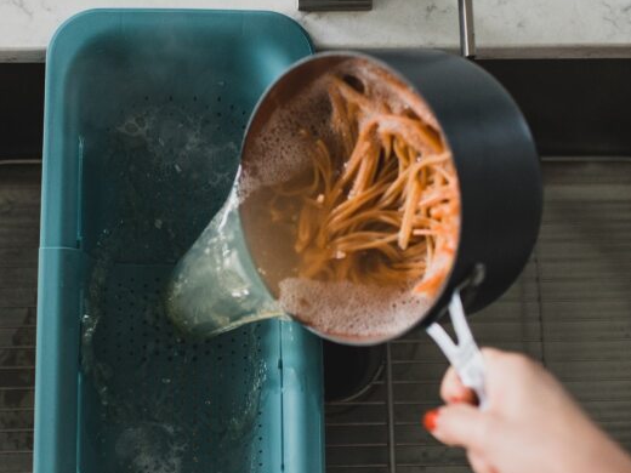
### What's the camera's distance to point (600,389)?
1.010 meters.

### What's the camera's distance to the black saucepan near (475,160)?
0.622 meters.

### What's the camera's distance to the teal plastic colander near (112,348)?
0.918 meters.

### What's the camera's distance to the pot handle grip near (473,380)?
0.628 meters.

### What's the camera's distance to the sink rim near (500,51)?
0.898 meters.

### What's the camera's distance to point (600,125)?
1.014 meters.

